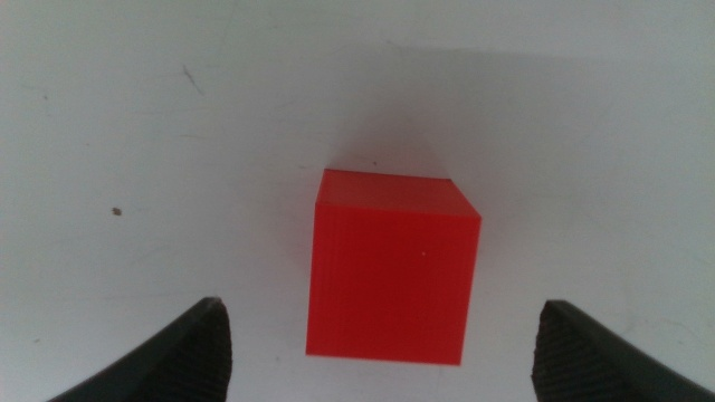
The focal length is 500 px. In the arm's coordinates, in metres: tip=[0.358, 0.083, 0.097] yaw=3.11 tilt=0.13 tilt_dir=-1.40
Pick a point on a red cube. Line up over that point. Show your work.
Red cube: at (393, 266)
Going straight down, the gripper lands at: (383, 284)
Gap right in the picture ≈ 0.003 m
Gap up in the picture ≈ 0.005 m
Picture right, in the arm's axes = (cos(yaw), sin(yaw)) = (cos(3.11), sin(3.11)) = (-1.000, 0.032)
Picture up, in the arm's axes = (-sin(yaw), cos(yaw)) = (-0.032, -1.000)
Move = gap right × picture right + gap up × picture up = 0.003 × (-1.000, 0.032) + 0.005 × (-0.032, -1.000) = (-0.003, -0.005) m
Target = tip + move = (0.358, 0.083) + (-0.003, -0.005) = (0.355, 0.078) m
Distance to move = √((-0.003)² + (-0.005)²) = 0.006 m
Already lined up (within 0.02 m)? 0.006 < 0.02, so yes
